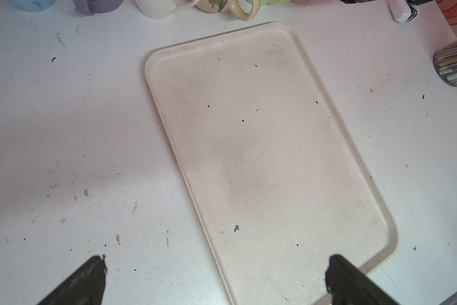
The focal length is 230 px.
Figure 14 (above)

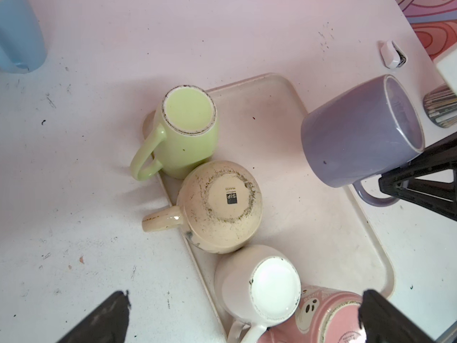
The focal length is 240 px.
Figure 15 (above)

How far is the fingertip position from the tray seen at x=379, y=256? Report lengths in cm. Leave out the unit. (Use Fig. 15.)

37.1

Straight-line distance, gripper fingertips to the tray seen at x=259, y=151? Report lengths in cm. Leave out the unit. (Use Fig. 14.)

24.9

